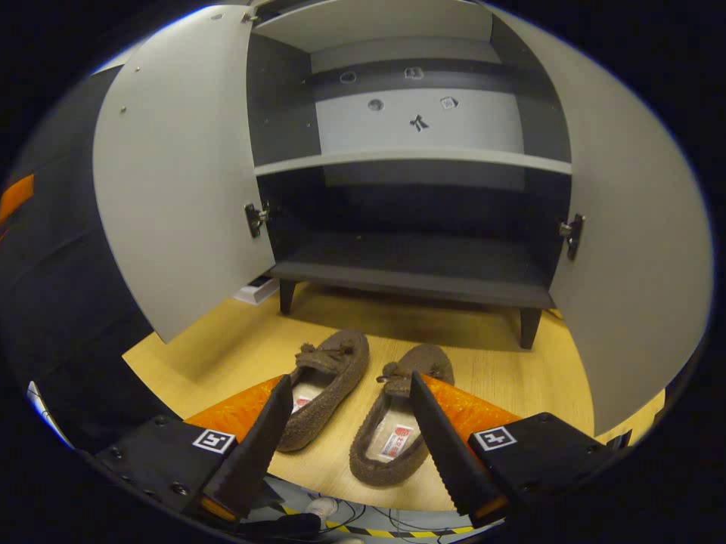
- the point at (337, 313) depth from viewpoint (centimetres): 47.4
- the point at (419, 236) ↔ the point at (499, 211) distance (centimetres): 22.7
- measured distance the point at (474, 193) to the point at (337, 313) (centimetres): 45.2
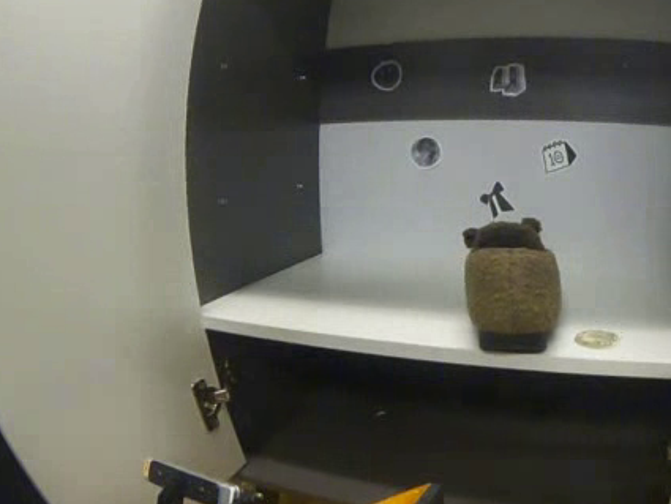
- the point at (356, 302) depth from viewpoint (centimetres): 53.6
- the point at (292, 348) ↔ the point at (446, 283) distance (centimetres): 23.2
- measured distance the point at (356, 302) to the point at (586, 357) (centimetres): 25.7
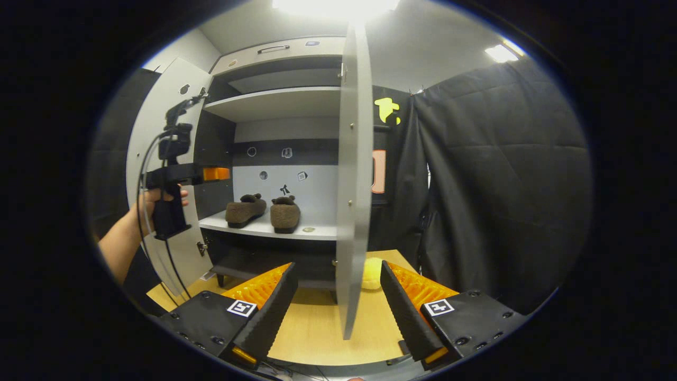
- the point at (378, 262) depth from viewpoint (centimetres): 68.2
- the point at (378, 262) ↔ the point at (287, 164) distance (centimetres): 64.8
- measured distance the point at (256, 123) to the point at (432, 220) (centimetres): 127.2
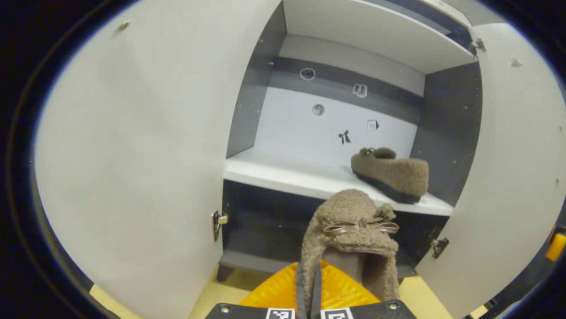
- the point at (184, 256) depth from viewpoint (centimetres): 17.5
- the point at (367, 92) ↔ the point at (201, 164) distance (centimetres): 55.2
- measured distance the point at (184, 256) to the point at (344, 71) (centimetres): 65.4
